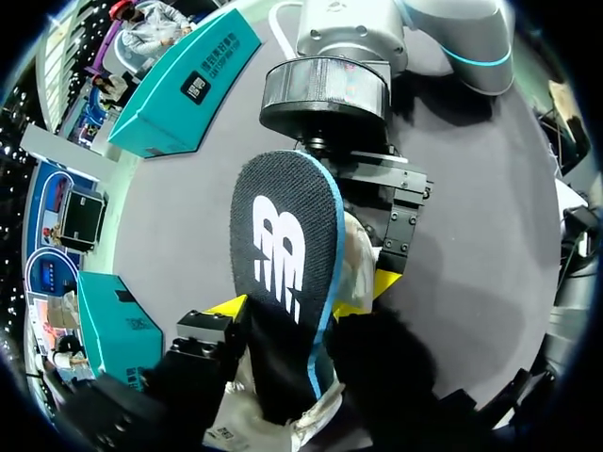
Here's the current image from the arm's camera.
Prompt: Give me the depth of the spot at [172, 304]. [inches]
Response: 10.9 in, roughly.

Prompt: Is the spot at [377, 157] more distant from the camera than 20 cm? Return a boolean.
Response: False

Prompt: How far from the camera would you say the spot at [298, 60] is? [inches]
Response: Approximately 2.6 in.

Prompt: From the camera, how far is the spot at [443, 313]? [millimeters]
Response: The depth is 141 mm.

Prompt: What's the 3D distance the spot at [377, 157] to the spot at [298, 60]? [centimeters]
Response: That's roughly 7.9 cm.

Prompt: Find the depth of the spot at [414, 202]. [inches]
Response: I'd estimate 4.4 in.

